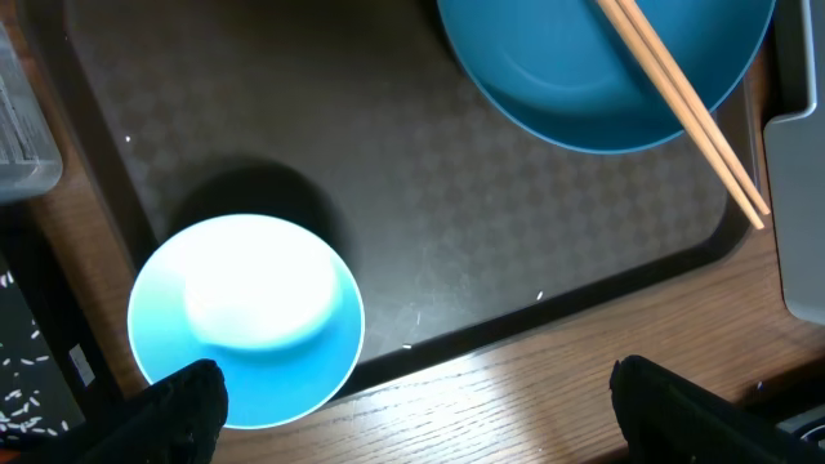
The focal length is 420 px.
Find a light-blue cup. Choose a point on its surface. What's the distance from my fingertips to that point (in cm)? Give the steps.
Where the fingertips would meet: at (411, 381), depth ≈ 9.5 cm
Light-blue cup: at (245, 262), depth ≈ 25.5 cm
Forward = object depth - fingertip depth = 25.5 - 9.5 = 16.0 cm
Right of the fingertips ≈ -10.3 cm
Down from the fingertips ≈ -1.6 cm
Distance = √(forward² + right² + down²) = √(16.0² + (-10.3)² + (-1.6)²) = 19.1 cm
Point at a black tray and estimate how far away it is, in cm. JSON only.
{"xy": [241, 97], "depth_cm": 24.3}
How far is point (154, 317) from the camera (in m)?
0.224
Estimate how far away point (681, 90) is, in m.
0.232
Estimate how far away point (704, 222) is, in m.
0.308
